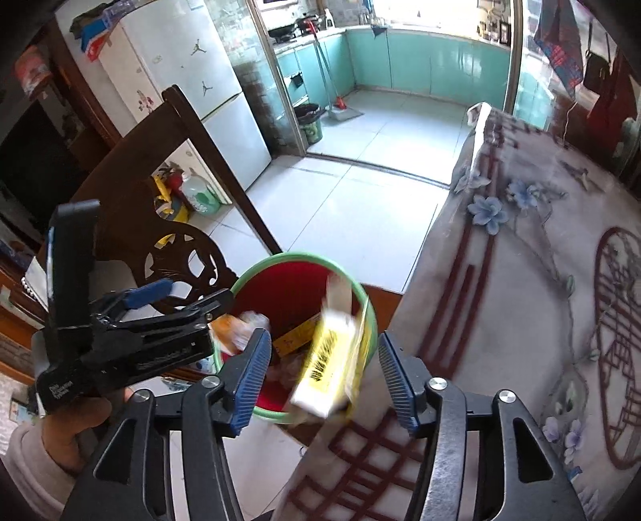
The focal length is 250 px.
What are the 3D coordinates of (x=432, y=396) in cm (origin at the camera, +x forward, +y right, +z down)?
(7.0, 3.8, 4.2)

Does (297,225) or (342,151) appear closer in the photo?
(297,225)

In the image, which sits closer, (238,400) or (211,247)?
(238,400)

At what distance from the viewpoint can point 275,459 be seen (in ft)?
2.47

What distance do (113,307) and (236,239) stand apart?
128.1 cm

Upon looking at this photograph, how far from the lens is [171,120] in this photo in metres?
0.28

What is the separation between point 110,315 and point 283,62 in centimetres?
191.3

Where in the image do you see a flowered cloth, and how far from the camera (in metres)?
[521, 280], 0.209 metres

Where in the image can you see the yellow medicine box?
[330, 360]

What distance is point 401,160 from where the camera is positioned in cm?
140.8

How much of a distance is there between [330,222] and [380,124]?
108.8 cm

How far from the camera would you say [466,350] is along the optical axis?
0.19 metres

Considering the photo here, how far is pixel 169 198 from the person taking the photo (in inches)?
56.43

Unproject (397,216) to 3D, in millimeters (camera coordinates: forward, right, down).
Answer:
(1202, 389, -278)

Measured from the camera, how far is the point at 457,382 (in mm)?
182

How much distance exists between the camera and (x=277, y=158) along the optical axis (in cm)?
169.6

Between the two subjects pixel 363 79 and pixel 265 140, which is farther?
pixel 363 79

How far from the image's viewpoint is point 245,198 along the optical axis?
17.21 inches

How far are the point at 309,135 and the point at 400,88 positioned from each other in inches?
50.96
